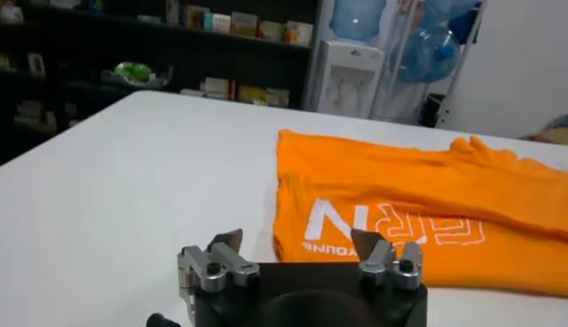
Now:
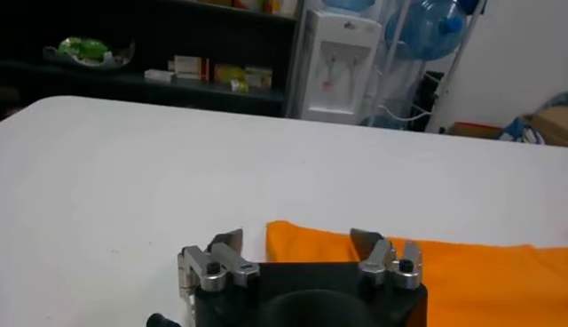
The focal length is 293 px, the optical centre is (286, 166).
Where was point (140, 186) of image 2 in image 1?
[203, 133]
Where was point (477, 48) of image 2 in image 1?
[476, 73]
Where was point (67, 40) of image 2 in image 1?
[121, 64]
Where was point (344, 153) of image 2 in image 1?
[331, 129]
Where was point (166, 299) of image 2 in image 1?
[223, 172]
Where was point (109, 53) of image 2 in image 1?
[153, 75]
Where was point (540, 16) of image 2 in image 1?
[534, 45]
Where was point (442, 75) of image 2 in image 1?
[443, 97]
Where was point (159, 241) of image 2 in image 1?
[216, 154]
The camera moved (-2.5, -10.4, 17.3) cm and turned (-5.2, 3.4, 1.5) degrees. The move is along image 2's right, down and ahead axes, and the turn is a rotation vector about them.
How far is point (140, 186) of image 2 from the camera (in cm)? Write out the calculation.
Match in image 1: (203, 133)
Lens distortion: small
With the camera's turn undone = (203, 133) rotated by (5.2, -3.4, -1.5) degrees = (181, 107)
Disparity in y = 107 - 186 = -79 px
Pixels from centre = 107 - 166 = -59 px
Depth = (focal length · move down - pixels from centre · move ahead) / disparity = (293 · (-10.4) - (-59) · 17.3) / (-79) = (-3047.2 - (-1020.7)) / (-79) = -2026.5 / (-79) = 25.7 cm
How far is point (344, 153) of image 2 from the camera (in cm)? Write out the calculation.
Match in image 1: (331, 129)
Lens distortion: small
With the camera's turn undone = (331, 129) rotated by (5.2, -3.4, -1.5) degrees = (313, 101)
Disparity in y = 101 - 153 = -52 px
Pixels from centre = 101 - 166 = -65 px
Depth = (focal length · move down - pixels from centre · move ahead) / disparity = (293 · (-10.4) - (-65) · 17.3) / (-52) = (-3047.2 - (-1124.5)) / (-52) = -1922.7 / (-52) = 37.0 cm
